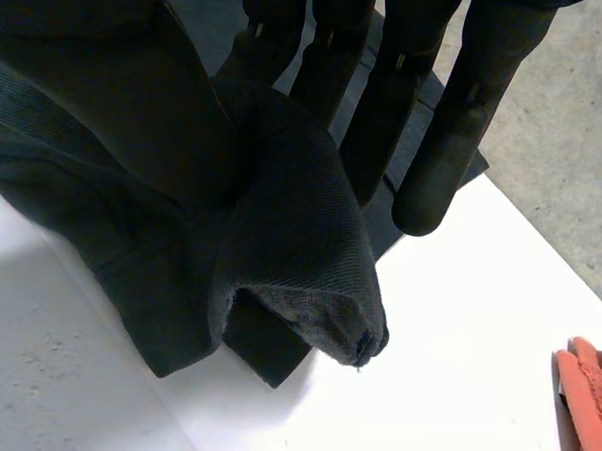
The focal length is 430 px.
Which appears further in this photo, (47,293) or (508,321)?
(508,321)

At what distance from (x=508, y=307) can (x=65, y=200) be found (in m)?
0.318

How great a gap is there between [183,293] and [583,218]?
560mm

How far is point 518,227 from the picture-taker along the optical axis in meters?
0.511

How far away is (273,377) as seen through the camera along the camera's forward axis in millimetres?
155

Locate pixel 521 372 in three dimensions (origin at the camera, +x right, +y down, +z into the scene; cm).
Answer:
(14.3, 9.5, 28.4)

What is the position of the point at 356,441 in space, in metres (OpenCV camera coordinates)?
(0.021, 0.083, 0.166)

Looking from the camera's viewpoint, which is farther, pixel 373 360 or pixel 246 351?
pixel 373 360

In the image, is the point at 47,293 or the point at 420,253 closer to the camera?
the point at 47,293

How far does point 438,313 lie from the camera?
0.263 meters

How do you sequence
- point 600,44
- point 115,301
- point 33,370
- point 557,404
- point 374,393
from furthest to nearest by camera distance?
point 600,44, point 557,404, point 374,393, point 115,301, point 33,370

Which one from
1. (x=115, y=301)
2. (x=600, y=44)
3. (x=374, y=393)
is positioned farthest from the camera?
(x=600, y=44)

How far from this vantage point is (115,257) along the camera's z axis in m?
0.135

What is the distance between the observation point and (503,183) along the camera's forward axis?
572mm

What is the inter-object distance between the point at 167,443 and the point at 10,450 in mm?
39

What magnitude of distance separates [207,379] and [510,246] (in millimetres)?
385

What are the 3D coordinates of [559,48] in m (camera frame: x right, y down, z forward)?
(0.297, -0.204, 0.501)

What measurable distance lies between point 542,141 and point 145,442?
56.3 cm

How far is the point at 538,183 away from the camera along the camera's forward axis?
553 mm

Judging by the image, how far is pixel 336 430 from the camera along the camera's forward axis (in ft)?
0.536

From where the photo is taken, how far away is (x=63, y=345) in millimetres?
120

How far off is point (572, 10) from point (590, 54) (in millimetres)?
52

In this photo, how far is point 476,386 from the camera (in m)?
0.241
